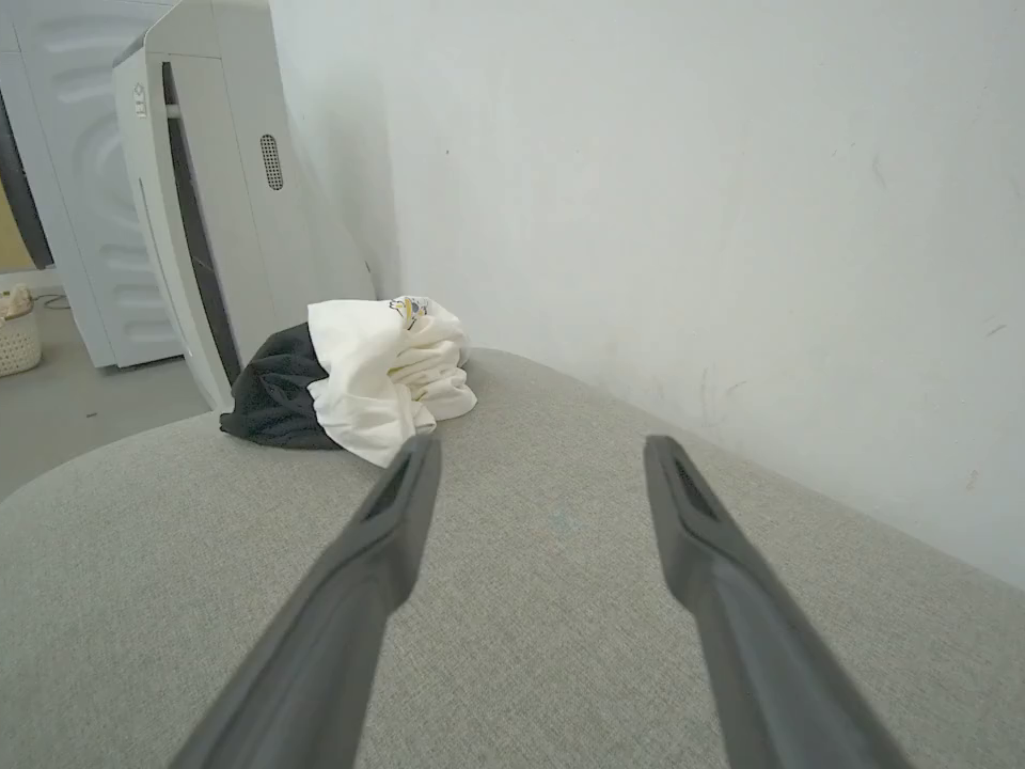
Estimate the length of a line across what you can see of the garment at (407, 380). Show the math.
Real size ≈ 12.5 cm
Endpoints: (309, 385), (464, 378)
Size in the image = √((464 - 309)² + (385 - 378)²) = 155 px
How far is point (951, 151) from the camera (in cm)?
38.6
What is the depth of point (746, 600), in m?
0.07
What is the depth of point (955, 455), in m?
0.45
